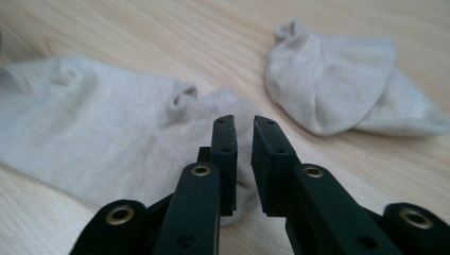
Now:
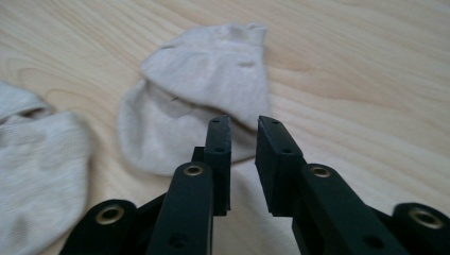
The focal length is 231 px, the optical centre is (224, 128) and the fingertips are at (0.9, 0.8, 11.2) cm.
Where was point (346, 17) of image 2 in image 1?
[388, 23]
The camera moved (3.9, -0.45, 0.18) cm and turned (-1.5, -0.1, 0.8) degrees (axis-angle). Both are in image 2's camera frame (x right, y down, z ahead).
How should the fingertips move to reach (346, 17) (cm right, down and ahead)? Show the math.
Same point in image 1: (388, 23)
Lens distortion: small
Without the rotation = (388, 23) rotated by (1.5, 0.1, -0.8) degrees = (389, 13)
Disparity in x = 389 − 346 = 43 px
Pixels from centre = 389 − 224 = 165 px
Depth = (focal length × move right − pixels from centre × move ahead) / disparity = (231 × 3.9 − 165 × 0.18) / 43 = (900.9 − 29.7) / 43 = 871.2 / 43 = 20.3 cm
Right of the camera ≈ 10.9 cm
Down from the camera ≈ -9.8 cm
Offset = (right, down, depth) − fingertips = (10.9, -9.8, 20.3) − (0.9, 0.8, 11.2) = (10.0, -10.6, 9.1) cm
Would the fingertips close on that exact spot? no
